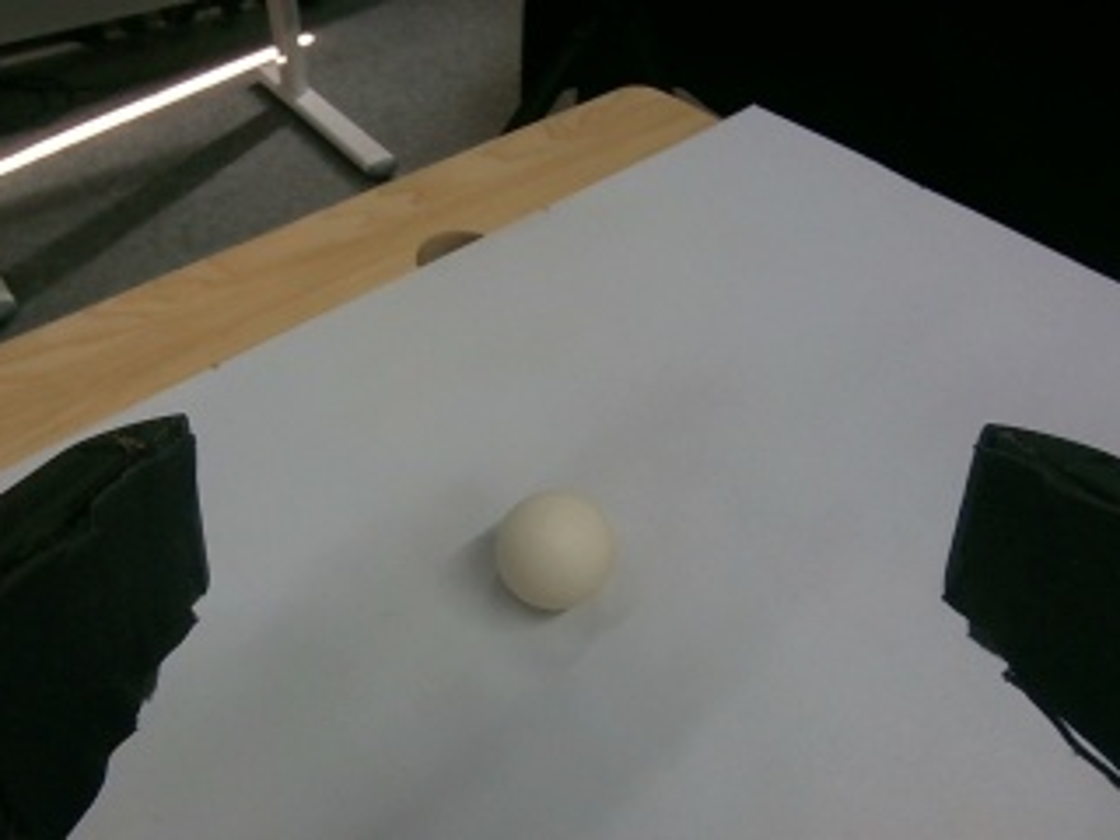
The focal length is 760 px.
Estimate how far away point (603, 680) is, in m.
0.25
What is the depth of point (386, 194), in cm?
46.2
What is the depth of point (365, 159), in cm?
155.8
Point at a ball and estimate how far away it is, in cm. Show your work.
Pixel: (558, 547)
Endpoints: (497, 579), (606, 525)
Apparent span = sqrt((606 - 497)**2 + (579 - 525)**2) = 122 px
True span ~ 4.1 cm
Distance from the camera = focal length * true span / apparent span = 760 * 4.1 / 122 = 25.5 cm
